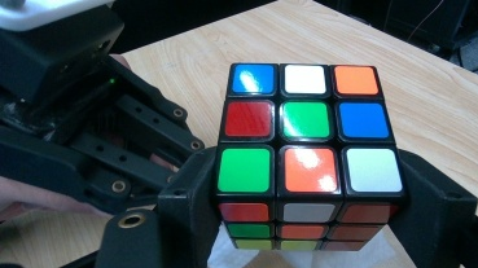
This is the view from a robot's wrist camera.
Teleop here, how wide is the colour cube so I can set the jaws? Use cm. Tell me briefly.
It measures about 4.9 centimeters.
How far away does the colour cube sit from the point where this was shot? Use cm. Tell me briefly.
The depth is 7.1 centimeters.
